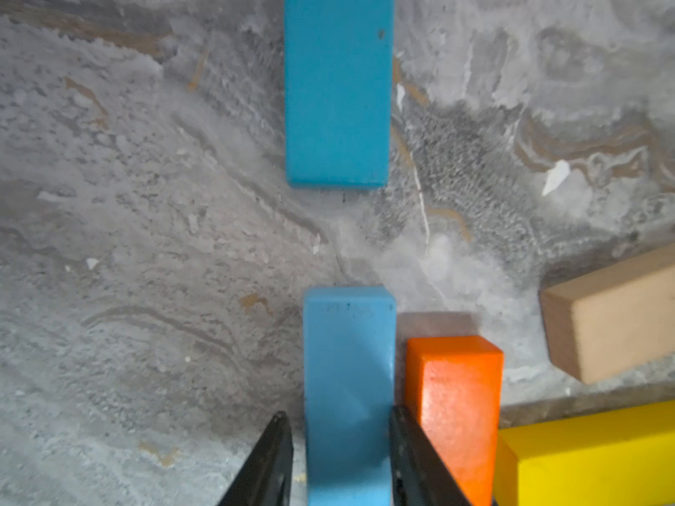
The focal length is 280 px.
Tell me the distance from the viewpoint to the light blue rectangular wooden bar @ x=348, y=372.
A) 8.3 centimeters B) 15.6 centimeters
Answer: A)
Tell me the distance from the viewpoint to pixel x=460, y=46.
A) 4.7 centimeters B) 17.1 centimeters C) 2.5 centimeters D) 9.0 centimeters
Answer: D)
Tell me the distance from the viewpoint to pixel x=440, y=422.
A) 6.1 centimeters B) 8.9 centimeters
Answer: B)
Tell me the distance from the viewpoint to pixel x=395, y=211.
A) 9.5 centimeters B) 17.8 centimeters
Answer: A)
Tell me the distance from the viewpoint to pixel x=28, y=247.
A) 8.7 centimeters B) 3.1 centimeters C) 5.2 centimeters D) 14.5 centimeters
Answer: A)
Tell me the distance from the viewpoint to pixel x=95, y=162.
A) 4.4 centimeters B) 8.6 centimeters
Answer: B)
